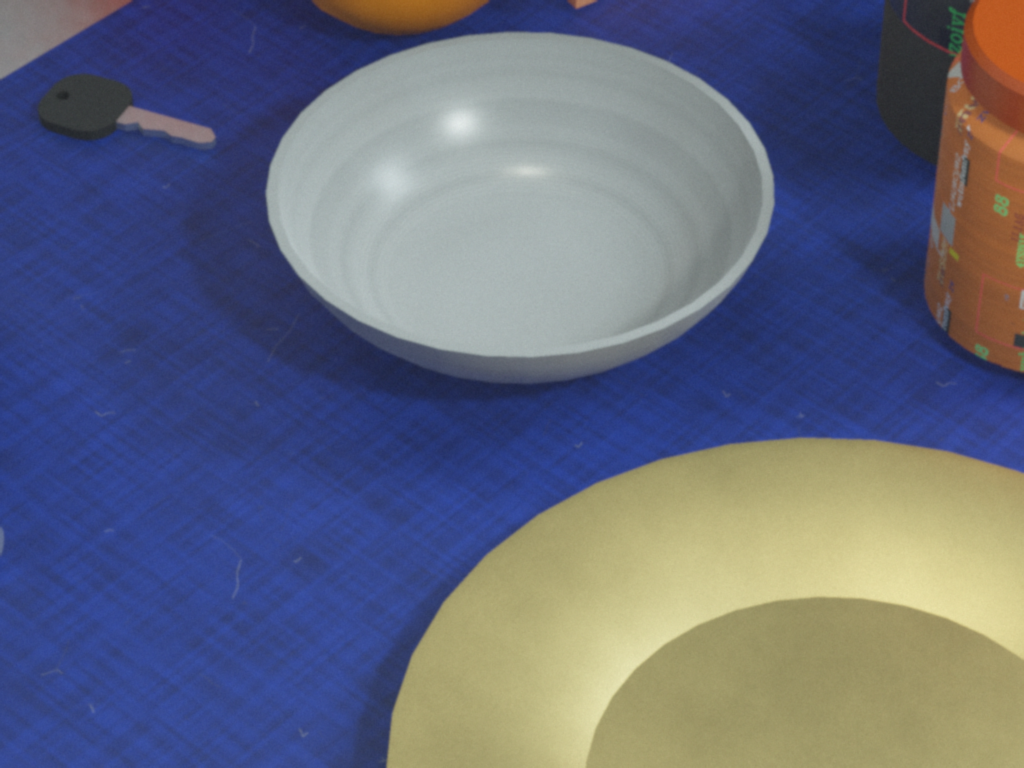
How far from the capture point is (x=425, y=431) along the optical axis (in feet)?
2.632

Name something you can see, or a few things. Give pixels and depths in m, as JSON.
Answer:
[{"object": "bowl", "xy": [520, 204], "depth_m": 0.863}]

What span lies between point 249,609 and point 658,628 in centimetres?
10.1

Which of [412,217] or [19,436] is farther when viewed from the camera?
[412,217]

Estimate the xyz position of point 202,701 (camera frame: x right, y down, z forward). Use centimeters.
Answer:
(-7.4, 7.6, 73.5)

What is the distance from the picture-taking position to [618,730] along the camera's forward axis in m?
0.722

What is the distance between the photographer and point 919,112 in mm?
874

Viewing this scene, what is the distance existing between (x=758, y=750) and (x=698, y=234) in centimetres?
17.6

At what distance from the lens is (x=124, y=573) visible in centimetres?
76.6

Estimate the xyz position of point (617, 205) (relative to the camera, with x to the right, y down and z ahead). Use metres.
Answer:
(0.030, -0.050, 0.859)

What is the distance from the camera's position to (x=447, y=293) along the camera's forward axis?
2.742 ft

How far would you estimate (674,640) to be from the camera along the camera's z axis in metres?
0.743

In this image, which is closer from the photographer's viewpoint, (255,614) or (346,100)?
(255,614)

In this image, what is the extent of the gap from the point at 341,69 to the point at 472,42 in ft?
0.214

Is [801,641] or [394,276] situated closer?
[801,641]

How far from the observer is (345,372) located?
2.686ft

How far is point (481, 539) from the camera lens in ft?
2.538

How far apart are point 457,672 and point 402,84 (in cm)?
20.6
